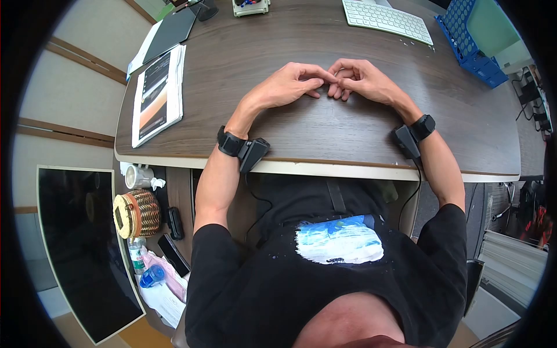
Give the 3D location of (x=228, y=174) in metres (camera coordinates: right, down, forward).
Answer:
(-0.103, -0.004, 0.317)

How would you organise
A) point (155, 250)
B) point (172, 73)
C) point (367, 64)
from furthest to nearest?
point (155, 250) → point (172, 73) → point (367, 64)

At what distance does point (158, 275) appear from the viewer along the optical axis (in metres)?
0.48

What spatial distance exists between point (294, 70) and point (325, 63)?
13.9 cm

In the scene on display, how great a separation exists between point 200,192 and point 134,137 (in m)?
0.35

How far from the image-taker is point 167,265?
0.52 metres

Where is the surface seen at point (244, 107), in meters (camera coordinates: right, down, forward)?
(-0.065, -0.113, 0.269)

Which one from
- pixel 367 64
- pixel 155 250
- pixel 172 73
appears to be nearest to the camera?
pixel 367 64

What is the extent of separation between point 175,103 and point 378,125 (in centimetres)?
48.7

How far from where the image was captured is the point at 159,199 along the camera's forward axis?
0.52 meters

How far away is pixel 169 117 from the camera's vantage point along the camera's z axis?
0.38 metres

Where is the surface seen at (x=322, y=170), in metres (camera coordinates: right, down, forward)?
(0.073, -0.013, 0.340)

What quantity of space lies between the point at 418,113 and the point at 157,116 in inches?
24.56

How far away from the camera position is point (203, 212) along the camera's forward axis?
0.33 meters

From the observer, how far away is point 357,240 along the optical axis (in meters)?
0.28

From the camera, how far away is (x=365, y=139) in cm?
31.9

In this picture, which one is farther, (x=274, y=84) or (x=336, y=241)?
(x=336, y=241)

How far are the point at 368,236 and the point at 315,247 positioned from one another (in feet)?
0.32

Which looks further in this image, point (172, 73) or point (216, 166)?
point (172, 73)

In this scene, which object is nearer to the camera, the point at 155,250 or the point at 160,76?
the point at 160,76

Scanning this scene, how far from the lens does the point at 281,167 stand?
353mm

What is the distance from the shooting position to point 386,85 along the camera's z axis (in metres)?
0.25

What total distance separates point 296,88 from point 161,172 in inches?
21.13
